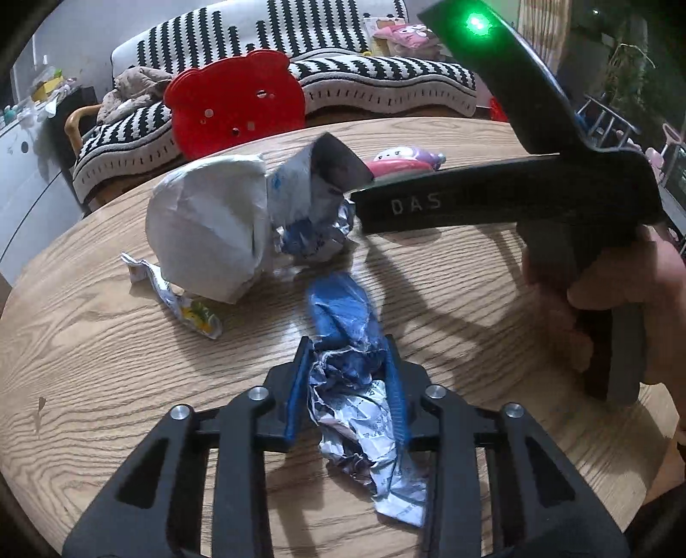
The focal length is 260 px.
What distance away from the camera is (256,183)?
11.8cm

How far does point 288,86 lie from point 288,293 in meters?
0.62

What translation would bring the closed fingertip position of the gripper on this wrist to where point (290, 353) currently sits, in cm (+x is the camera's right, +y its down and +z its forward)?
(-2.8, 0.5, 0.1)

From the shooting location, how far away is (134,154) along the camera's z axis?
0.59m

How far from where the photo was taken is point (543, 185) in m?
0.06

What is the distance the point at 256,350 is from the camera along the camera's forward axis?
132mm

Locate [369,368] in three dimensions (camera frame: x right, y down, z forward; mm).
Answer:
(10, 35, 98)

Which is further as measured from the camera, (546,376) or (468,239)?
(468,239)

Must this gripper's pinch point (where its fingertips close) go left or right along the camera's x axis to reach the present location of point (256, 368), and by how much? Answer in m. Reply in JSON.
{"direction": "left", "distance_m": 0.045}

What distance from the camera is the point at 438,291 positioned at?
153 mm

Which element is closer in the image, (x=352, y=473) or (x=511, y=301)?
(x=352, y=473)

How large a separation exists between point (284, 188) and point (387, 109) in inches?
35.60

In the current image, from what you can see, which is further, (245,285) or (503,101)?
(245,285)

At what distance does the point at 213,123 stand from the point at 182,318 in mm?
542

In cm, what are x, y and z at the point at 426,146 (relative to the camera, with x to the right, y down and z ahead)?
(10.0, -15.8, 28.0)

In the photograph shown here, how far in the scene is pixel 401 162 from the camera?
16.8 centimetres

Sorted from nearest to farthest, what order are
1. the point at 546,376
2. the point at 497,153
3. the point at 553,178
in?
1. the point at 553,178
2. the point at 546,376
3. the point at 497,153

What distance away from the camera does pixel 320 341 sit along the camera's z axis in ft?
0.33

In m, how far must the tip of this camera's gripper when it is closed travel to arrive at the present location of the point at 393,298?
0.04

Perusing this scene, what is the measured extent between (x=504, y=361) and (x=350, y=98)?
0.90m

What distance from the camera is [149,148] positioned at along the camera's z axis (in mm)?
602

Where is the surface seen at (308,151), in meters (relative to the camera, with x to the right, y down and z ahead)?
(-0.014, -0.049, 0.094)

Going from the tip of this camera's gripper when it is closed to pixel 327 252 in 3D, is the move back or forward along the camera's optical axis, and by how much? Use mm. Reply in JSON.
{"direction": "forward", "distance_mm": 21}

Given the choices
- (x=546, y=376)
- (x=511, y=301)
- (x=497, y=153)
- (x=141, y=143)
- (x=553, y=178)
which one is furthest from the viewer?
(x=141, y=143)

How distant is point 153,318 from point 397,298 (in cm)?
16.1

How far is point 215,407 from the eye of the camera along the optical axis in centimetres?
11.2

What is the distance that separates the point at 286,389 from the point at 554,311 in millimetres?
133
